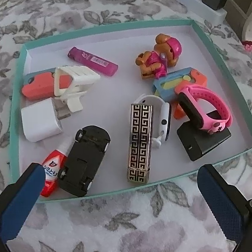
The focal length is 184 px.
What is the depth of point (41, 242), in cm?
15.7
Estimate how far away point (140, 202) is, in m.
0.181
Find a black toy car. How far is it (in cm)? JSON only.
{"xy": [85, 158], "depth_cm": 17.8}
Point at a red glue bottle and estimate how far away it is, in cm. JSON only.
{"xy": [52, 174], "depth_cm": 17.6}
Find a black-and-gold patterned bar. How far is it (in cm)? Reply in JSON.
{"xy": [140, 141], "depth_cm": 17.4}
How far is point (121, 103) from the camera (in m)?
0.234
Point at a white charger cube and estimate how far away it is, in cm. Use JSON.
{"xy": [40, 123], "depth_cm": 19.4}
